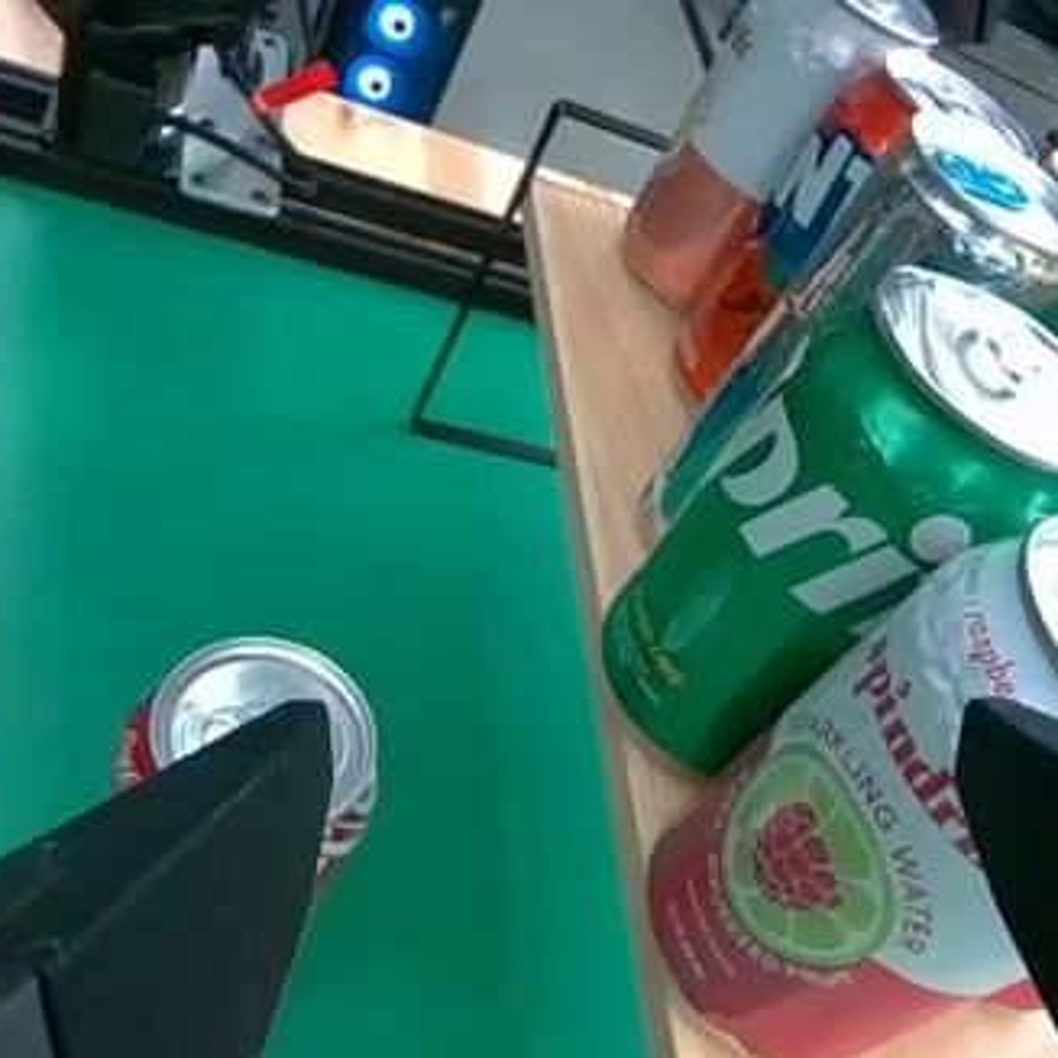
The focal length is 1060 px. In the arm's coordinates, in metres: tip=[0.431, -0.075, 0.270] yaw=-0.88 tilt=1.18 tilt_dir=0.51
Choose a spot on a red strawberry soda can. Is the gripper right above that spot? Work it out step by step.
Red strawberry soda can: at (241, 677)
Spot straight below the gripper: below the image
Offset right in the image ≈ -0.039 m
Offset up in the image ≈ 0.101 m
Image right, in the arm's axes = (cos(yaw), sin(yaw)) = (cos(-0.88), sin(-0.88)) = (0.637, -0.771)
Image up, in the arm's axes = (-sin(yaw), cos(yaw)) = (0.771, 0.637)
Move = offset right × image right + offset up × image up = -0.039 × (0.637, -0.771) + 0.101 × (0.771, 0.637) = (0.053, 0.094) m
Goal = tip + move = (0.431, -0.075) + (0.053, 0.094) = (0.484, 0.019) m
Length of the move = √(0.053² + 0.094²) = 0.108 m
Lined up (within 0.02 m)? 0.108 ≥ 0.02, so no
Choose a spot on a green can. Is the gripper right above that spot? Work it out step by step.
Green can: at (933, 438)
Spot straight below the gripper: below the image
Offset right in the image ≈ 0.061 m
Offset up in the image ≈ 0.087 m
Image right, in the arm's axes = (cos(yaw), sin(yaw)) = (cos(-0.88), sin(-0.88)) = (0.637, -0.771)
Image up, in the arm's axes = (-sin(yaw), cos(yaw)) = (0.771, 0.637)
Move = offset right × image right + offset up × image up = 0.061 × (0.637, -0.771) + 0.087 × (0.771, 0.637) = (0.106, 0.008) m
Goal = tip + move = (0.431, -0.075) + (0.106, 0.008) = (0.537, -0.067) m
Length of the move = √(0.106² + 0.008²) = 0.106 m
Lined up (within 0.02 m)? 0.106 ≥ 0.02, so no
